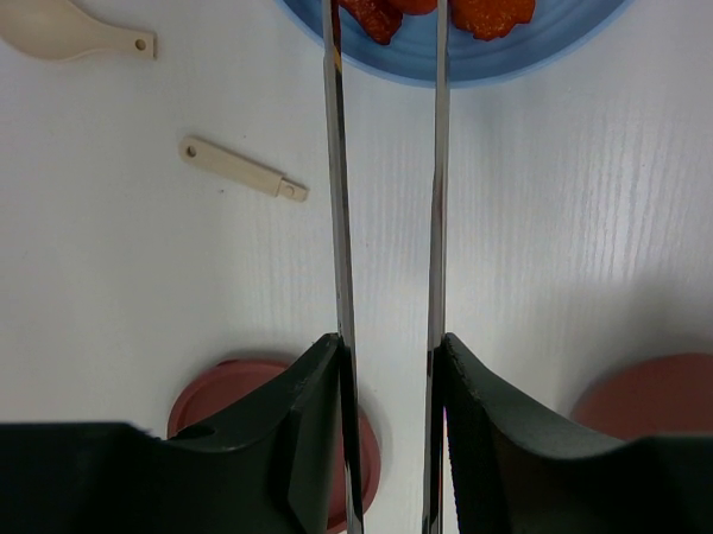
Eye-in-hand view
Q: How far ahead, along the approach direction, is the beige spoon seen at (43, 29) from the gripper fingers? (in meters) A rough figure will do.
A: 0.16 meters in the pointing direction.
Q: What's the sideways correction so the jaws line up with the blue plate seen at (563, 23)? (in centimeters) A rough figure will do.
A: About 8 centimeters right, I think.
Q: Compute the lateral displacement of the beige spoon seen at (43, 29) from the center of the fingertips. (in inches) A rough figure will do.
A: 7 inches left to line up with the beige spoon seen at (43, 29).
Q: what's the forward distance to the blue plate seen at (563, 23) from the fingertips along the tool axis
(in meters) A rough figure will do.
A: About 0.14 meters along the axis.
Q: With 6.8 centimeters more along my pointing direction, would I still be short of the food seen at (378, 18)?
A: Yes
